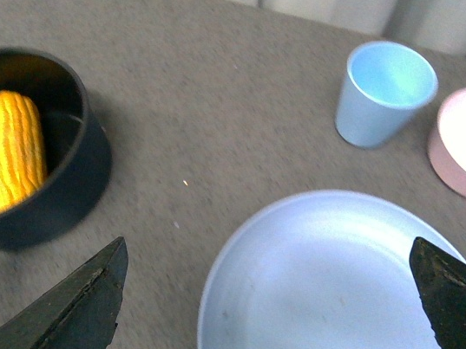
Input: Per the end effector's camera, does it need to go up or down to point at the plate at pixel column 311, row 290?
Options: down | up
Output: down
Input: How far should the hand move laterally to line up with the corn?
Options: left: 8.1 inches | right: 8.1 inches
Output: left: 8.1 inches
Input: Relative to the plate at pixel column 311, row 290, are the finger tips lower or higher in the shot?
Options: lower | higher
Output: higher
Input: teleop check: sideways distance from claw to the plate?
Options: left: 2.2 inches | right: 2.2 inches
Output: right: 2.2 inches
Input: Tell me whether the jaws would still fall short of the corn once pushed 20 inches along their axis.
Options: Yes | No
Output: No
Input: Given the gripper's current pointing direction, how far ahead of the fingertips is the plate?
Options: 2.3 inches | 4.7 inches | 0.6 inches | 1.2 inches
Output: 4.7 inches
